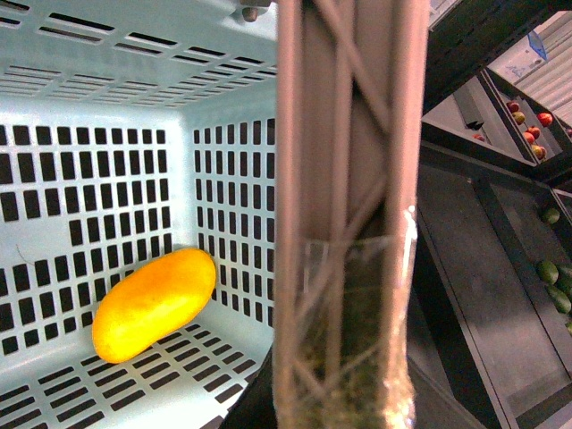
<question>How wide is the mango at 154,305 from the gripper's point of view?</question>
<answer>The mango at 154,305: about 6 centimetres.</answer>
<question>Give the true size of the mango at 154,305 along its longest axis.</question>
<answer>It's 11 centimetres long.</answer>
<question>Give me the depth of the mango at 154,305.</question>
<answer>Estimated at 28 centimetres.</answer>
